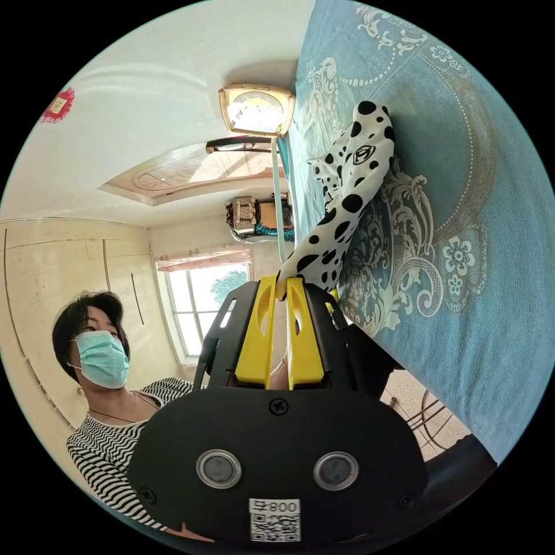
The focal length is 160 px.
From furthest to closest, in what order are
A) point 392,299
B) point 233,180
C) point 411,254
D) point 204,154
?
point 233,180
point 204,154
point 392,299
point 411,254

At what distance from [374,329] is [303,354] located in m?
0.240

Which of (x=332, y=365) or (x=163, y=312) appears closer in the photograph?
(x=332, y=365)

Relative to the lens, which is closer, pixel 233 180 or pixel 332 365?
pixel 332 365

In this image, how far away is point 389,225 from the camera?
0.615ft

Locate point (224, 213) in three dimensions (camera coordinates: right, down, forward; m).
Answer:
(-0.971, -1.304, 2.780)

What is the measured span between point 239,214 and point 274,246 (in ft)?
3.583

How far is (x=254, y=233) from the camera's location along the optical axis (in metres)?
2.444

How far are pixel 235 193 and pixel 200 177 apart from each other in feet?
1.812

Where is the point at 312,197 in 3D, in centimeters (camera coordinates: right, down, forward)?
(13.1, -31.2, 53.4)

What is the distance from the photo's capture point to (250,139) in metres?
0.857

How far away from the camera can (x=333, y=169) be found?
276 millimetres

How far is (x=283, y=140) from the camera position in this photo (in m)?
0.750

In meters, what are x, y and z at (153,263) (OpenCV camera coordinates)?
(-2.705, -0.431, 2.949)

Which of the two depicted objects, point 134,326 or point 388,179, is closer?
point 388,179

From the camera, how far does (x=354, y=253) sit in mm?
295

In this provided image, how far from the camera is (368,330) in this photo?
0.867 ft

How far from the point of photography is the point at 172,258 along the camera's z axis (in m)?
2.930

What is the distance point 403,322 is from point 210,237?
323.1 cm

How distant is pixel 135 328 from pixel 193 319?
1.445m

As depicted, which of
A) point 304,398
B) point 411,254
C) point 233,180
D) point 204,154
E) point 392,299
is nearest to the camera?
point 304,398

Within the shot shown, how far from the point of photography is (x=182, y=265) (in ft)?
9.857

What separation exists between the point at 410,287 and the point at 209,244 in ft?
10.617
